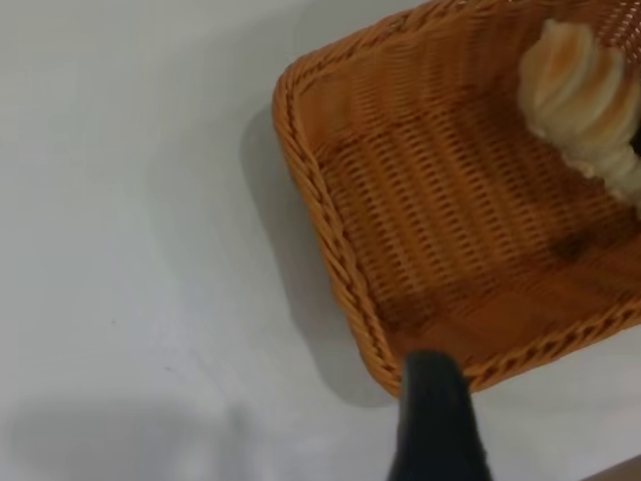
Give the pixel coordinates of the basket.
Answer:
(325, 194)
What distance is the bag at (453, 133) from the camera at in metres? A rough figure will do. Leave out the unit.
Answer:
Not found
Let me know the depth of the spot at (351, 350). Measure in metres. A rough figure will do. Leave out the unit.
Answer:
0.53
